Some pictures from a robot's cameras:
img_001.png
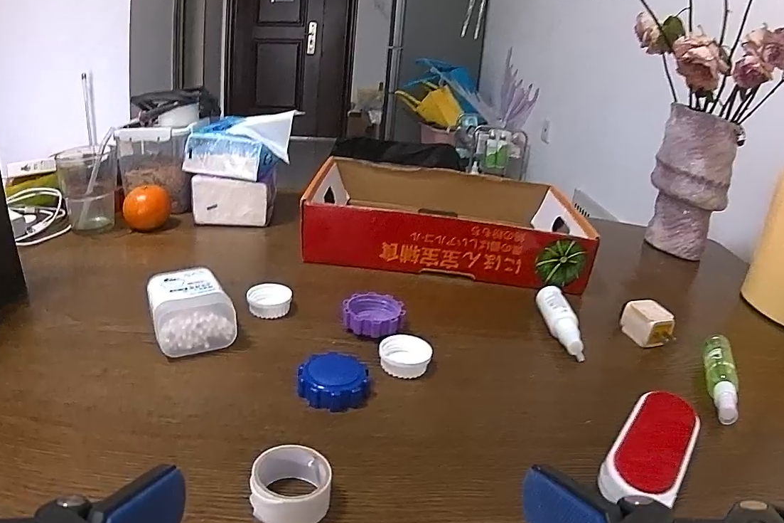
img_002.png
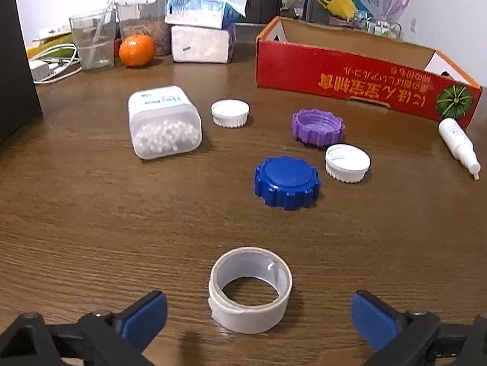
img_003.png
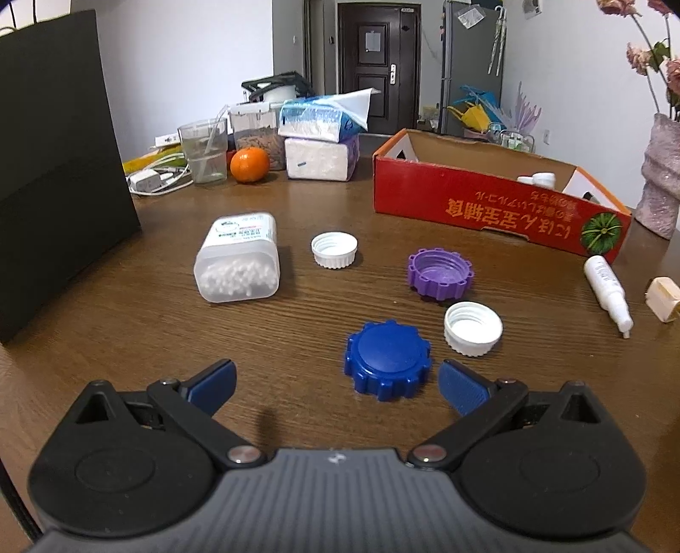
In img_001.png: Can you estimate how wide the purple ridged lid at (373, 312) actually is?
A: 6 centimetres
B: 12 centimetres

A

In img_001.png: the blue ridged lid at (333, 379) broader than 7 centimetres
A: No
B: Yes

A

